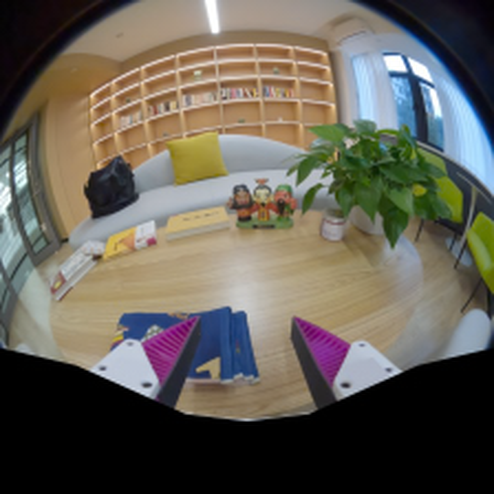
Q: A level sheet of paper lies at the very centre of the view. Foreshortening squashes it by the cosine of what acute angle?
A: 55 deg
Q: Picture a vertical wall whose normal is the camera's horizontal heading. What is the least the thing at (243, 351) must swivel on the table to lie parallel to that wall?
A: 80 deg
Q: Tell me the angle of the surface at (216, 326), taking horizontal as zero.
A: 15 deg
